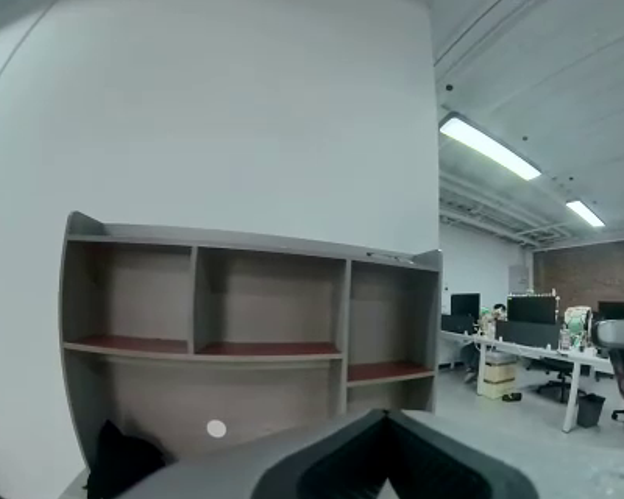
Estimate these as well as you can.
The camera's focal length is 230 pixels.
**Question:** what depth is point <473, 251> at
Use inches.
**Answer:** 140.2 inches.

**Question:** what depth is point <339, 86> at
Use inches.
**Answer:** 29.0 inches.

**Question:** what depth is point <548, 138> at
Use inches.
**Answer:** 59.3 inches.

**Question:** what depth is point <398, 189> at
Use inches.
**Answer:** 27.6 inches.

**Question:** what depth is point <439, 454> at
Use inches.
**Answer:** 2.0 inches.

